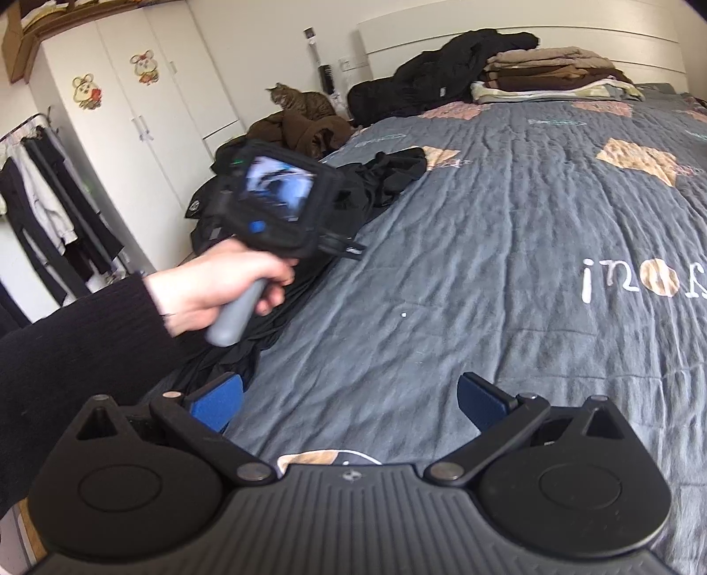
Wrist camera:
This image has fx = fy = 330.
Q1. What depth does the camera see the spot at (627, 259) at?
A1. 28.6 centimeters

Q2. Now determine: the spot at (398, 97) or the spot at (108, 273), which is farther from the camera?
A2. the spot at (108, 273)

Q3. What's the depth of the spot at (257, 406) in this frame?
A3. 31.1 centimeters

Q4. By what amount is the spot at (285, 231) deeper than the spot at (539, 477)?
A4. 20.9 centimeters

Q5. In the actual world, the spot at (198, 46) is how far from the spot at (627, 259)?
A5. 254.5 centimeters

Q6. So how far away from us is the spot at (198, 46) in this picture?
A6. 159.6 centimeters

